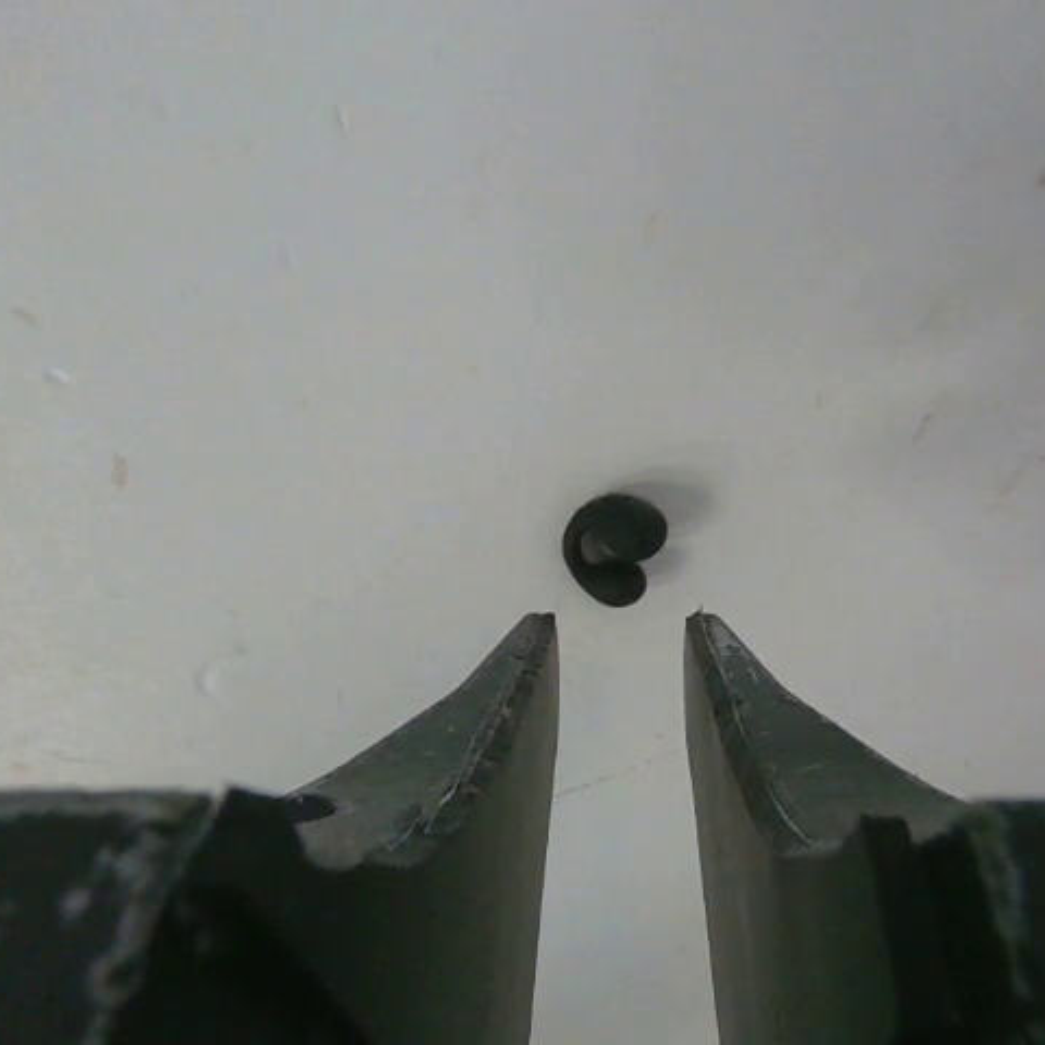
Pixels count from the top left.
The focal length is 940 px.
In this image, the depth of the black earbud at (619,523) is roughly 8.5 in.
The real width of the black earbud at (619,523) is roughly 0.8 in.
